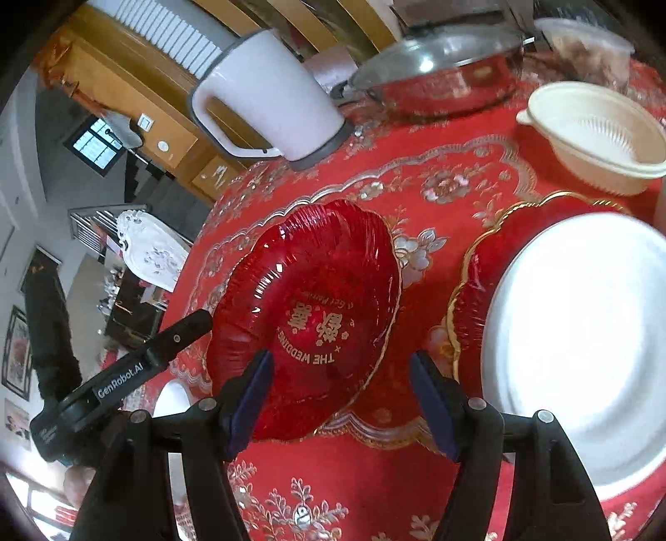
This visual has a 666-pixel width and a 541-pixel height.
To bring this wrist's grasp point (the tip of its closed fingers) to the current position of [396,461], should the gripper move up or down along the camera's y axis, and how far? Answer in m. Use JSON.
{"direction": "down", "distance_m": 0.075}

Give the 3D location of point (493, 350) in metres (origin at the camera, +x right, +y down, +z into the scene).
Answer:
(0.065, 0.027, 0.092)

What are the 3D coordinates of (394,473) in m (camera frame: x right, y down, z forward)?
(0.035, 0.119, 0.129)

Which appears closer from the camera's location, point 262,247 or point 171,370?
point 262,247

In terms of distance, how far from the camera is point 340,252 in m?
0.226

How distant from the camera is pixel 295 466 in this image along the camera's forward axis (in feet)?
0.552

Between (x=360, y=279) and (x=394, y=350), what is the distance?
0.069 m

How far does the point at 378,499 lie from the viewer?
12.4 centimetres

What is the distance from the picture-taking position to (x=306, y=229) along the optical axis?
0.225 metres

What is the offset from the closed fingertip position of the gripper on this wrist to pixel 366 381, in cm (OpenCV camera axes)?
(1.8, 2.9, 3.8)

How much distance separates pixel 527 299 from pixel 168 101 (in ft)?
4.137

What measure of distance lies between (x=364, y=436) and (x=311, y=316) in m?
0.116

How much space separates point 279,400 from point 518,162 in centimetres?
29.9

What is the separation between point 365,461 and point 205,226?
69.1cm

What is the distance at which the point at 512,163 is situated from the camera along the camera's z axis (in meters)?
0.174

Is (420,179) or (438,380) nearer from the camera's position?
(438,380)

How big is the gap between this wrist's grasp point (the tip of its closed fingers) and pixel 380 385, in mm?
55

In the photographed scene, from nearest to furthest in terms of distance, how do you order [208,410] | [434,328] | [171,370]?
[208,410], [434,328], [171,370]

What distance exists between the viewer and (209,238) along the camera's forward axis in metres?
0.550

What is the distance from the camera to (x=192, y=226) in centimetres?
271.1

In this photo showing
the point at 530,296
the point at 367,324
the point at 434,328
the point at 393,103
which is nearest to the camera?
the point at 530,296

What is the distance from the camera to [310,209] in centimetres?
21.3

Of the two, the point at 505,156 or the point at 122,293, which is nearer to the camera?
the point at 505,156

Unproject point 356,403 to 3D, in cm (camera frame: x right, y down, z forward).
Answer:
(1.2, 8.3, 16.8)

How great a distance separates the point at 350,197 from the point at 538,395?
10.35 inches

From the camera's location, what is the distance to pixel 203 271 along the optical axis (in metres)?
0.468

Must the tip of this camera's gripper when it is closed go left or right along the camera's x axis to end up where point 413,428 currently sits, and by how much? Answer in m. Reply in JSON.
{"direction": "right", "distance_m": 0.045}
